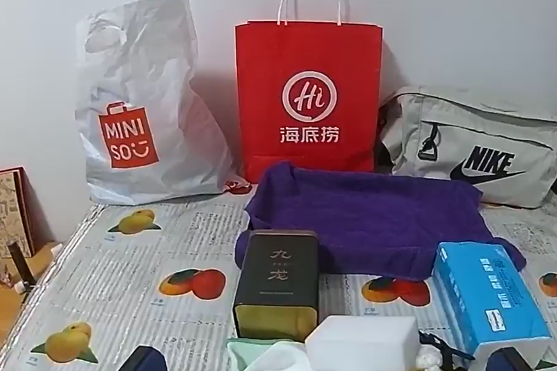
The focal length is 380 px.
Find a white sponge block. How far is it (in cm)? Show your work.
Pixel: (362, 344)
Edge pixels: (305, 344), (419, 348)
Size in pixels = sqrt((419 - 305)**2 + (348 - 344)**2) = 114 px
Actual size ~ 9.0 cm
Distance = focal length * actual size / size in pixels = 380 * 9.0 / 114 = 30.0 cm
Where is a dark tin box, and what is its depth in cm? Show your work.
Pixel: (278, 288)
Edge pixels: (237, 284), (319, 287)
Size in pixels = sqrt((319 - 237)**2 + (287 - 284)**2) = 82 px
Actual size ~ 7.9 cm
Distance = focal length * actual size / size in pixels = 380 * 7.9 / 82 = 36.6 cm
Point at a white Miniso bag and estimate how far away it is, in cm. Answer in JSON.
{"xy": [141, 108], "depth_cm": 46.3}
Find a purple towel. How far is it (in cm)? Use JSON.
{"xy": [364, 213], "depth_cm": 58.5}
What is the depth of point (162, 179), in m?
0.542
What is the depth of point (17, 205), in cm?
66.5
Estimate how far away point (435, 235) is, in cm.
53.8
